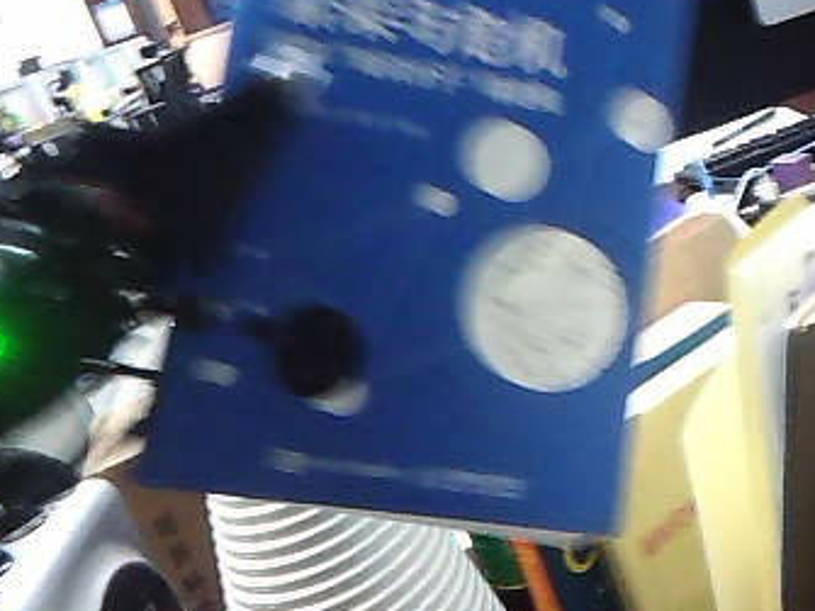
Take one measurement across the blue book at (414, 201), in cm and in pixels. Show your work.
Physical span ≈ 13.5 cm
Endpoints: (263, 172), (643, 247)
Span in the image = √((643 - 263)² + (247 - 172)²) = 387 px
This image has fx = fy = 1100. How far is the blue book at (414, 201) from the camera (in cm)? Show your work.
Distance from the camera = focal length · physical span / span in the image = 1100 · 13.5 / 387 = 38.4 cm
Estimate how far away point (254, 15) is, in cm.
38.3
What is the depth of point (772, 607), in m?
0.302
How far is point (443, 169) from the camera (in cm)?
38.3
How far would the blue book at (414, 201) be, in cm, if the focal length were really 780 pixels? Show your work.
Distance from the camera = focal length · physical span / span in the image = 780 · 13.5 / 387 = 27.2 cm
